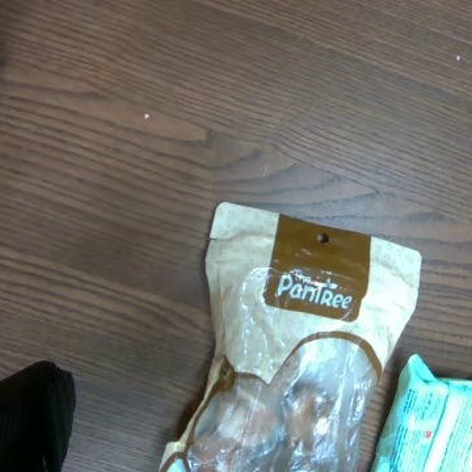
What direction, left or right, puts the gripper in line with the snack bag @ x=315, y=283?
right
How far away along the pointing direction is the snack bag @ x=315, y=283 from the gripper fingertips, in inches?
6.7 in
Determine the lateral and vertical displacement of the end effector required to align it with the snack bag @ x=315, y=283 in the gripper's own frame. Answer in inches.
right by 1.2 in, down by 3.2 in
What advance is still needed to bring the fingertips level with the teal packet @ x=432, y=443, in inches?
5.0 in
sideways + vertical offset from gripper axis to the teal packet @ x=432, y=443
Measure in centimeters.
right by 11.0 cm, down by 18.2 cm
